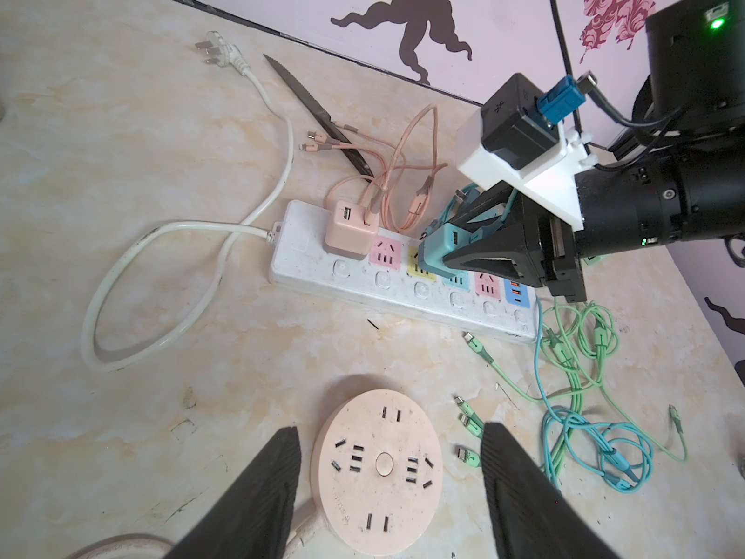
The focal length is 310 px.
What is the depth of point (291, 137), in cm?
35.3
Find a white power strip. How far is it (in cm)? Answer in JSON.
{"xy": [487, 307], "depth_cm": 33.9}
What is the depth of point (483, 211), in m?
0.261
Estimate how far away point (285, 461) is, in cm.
8.4
